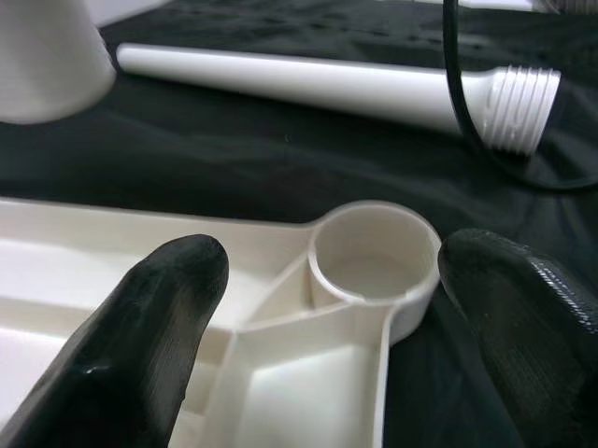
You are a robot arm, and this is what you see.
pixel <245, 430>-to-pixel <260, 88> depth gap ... 169 mm
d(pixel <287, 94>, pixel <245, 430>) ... 237 mm
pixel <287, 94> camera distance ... 296 mm
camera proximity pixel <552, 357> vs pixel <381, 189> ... Pixel <552, 357>
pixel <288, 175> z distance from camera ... 236 mm
